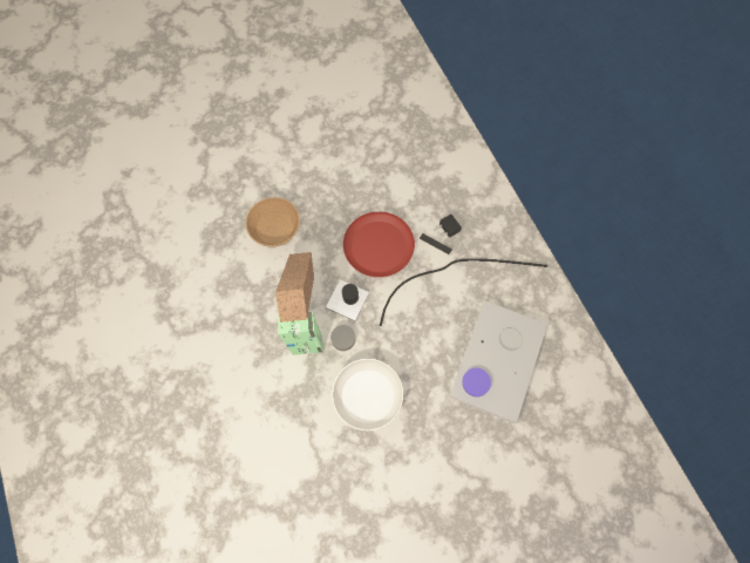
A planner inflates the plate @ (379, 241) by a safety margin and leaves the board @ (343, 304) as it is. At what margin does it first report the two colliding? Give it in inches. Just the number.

1

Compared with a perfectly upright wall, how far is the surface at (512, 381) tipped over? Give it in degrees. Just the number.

90

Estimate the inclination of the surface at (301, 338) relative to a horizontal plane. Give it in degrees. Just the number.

90

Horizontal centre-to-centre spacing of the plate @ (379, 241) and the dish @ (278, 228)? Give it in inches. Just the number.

8

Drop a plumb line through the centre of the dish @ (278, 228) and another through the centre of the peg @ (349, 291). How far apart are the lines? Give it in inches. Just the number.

8

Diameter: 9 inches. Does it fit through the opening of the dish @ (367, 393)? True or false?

false

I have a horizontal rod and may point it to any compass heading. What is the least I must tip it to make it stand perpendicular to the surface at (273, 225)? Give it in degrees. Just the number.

90

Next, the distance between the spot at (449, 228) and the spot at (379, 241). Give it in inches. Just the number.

5

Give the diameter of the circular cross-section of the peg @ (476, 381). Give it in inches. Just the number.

2

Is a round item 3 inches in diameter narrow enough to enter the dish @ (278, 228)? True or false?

true

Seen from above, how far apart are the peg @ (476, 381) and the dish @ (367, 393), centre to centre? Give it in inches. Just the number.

7

